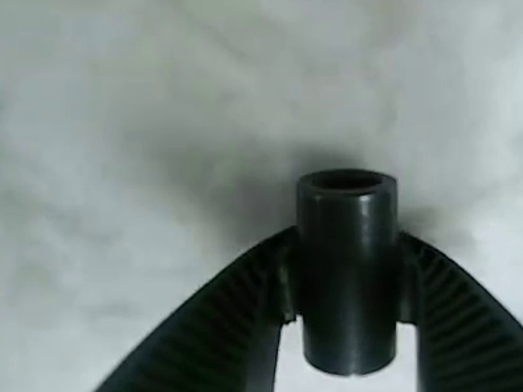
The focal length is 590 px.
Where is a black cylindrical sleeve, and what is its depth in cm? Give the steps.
Pixel: (348, 264)
Opposite edges: (348, 171), (348, 374)
Span in pixels = 374 - 171 = 203 px
Real span ~ 3.9 cm
Depth = focal length * real span / span in pixels = 590 * 3.9 / 203 = 11.3 cm
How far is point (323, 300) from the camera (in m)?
0.107
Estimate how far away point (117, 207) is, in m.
0.108
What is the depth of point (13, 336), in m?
0.118
